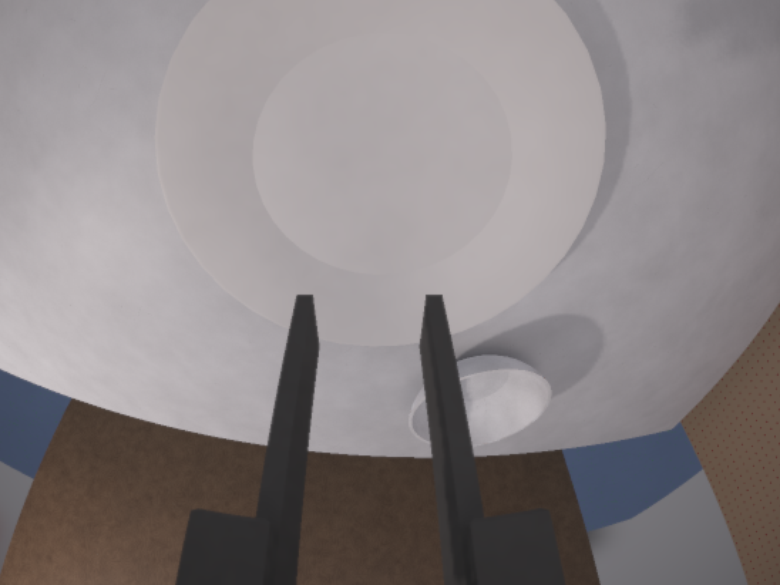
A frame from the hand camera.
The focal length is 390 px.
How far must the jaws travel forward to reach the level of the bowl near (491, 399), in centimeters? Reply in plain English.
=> Measured along the approach axis, the fingertips are short of the bowl near (491, 399) by 12.0 centimeters.
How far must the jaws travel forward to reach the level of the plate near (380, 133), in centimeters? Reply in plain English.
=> Measured along the approach axis, the fingertips are short of the plate near (380, 133) by 12.5 centimeters.
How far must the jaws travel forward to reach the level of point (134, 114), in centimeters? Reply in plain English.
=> Measured along the approach axis, the fingertips are short of point (134, 114) by 12.8 centimeters.
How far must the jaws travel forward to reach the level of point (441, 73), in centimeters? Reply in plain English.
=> Measured along the approach axis, the fingertips are short of point (441, 73) by 12.6 centimeters.
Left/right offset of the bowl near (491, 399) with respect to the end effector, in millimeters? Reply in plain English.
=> The lateral move that lines the hand up with the bowl near (491, 399) is 117 millimeters to the right.
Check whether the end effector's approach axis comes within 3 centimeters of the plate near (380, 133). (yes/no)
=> Yes.
